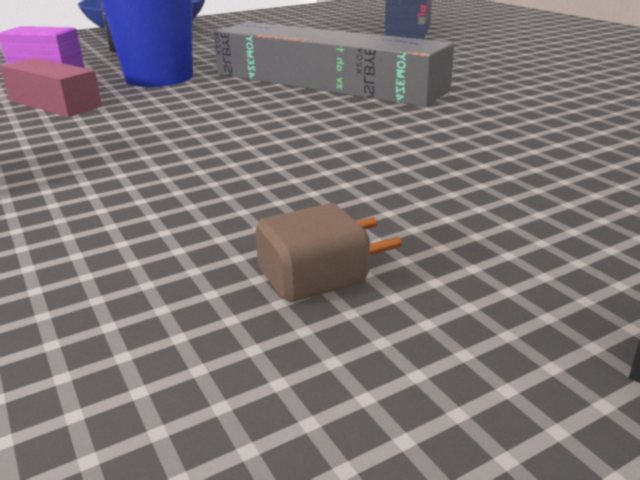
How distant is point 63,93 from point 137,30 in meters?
0.08

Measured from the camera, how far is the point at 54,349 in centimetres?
20.8

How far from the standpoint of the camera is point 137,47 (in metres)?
0.47

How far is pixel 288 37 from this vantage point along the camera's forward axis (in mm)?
471

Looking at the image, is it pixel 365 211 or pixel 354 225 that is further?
pixel 365 211

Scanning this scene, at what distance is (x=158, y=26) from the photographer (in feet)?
1.52

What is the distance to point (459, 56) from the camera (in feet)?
1.82

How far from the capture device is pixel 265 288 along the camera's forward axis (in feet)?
0.78

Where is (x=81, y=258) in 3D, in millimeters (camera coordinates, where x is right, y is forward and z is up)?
(-100, 260, -8)

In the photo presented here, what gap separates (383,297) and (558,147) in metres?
0.19

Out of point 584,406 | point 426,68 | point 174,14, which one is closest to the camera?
point 584,406

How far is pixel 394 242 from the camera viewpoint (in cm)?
23.8

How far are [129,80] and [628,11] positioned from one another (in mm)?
3581

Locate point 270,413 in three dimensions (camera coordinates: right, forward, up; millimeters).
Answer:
(-14, 180, -50)

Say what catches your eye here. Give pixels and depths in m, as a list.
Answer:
- plug (316,250): 0.218 m

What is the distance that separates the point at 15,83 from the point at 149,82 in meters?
0.10

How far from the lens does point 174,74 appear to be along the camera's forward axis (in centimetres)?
49.1

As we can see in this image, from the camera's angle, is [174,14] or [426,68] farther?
[174,14]
